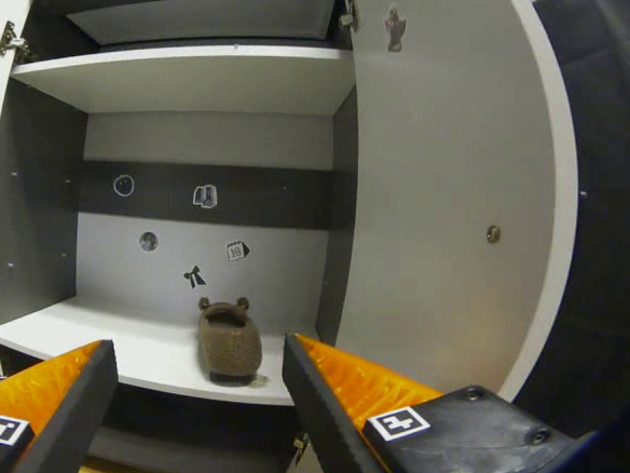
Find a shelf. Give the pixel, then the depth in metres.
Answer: <139, 350>, 0.434 meters
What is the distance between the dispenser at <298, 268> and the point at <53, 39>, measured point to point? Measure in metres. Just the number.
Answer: not in this picture
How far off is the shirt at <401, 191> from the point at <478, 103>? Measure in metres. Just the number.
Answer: no shirt in view
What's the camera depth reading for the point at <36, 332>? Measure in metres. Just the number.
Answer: 0.378
